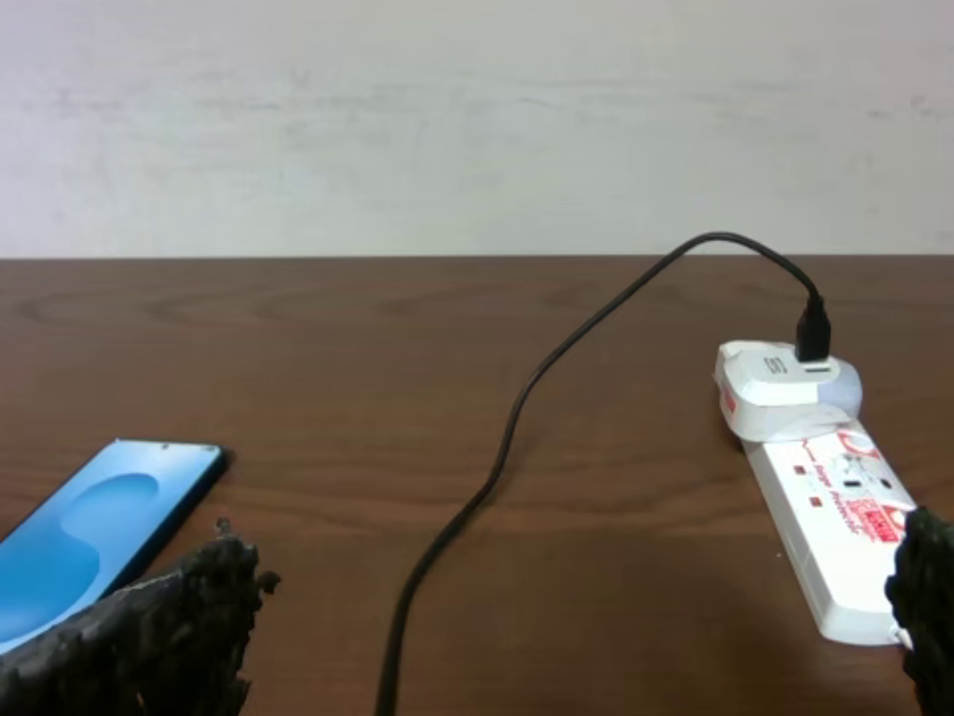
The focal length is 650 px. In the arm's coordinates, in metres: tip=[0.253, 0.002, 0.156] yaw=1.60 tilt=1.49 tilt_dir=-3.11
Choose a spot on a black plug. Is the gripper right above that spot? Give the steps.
Black plug: pixel (813, 325)
Going straight down, the gripper lands: below the picture
Gap right in the picture ≈ 0.131 m
Gap up in the picture ≈ 0.231 m
Picture right, in the arm's axes = (cos(yaw), sin(yaw)) = (cos(1.60), sin(1.60)) = (-0.029, 1.000)
Picture up, in the arm's axes = (-sin(yaw), cos(yaw)) = (-1.000, -0.029)
Move = gap right × picture right + gap up × picture up = 0.131 × (-0.029, 1.000) + 0.231 × (-1.000, -0.029) = (-0.235, 0.124) m
Target = tip + move = (0.253, 0.002) + (-0.235, 0.124) = (0.018, 0.126) m
Length of the move = √((-0.235)² + 0.124²) = 0.266 m
Lined up (within 0.02 m)? 0.266 ≥ 0.02, so no
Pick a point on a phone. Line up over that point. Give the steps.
Phone: pixel (80, 547)
Going straight down, the gripper lands: below the picture
Gap right in the picture ≈ -0.226 m
Gap up in the picture ≈ 0.151 m
Picture right, in the arm's axes = (cos(yaw), sin(yaw)) = (cos(1.60), sin(1.60)) = (-0.029, 1.000)
Picture up, in the arm's axes = (-sin(yaw), cos(yaw)) = (-1.000, -0.029)
Move = gap right × picture right + gap up × picture up = -0.226 × (-0.029, 1.000) + 0.151 × (-1.000, -0.029) = (-0.144, -0.230) m
Target = tip + move = (0.253, 0.002) + (-0.144, -0.230) = (0.109, -0.228) m
Length of the move = √((-0.144)² + (-0.230)²) = 0.271 m
Lined up already (within 0.02 m)? 0.271 ≥ 0.02, so no
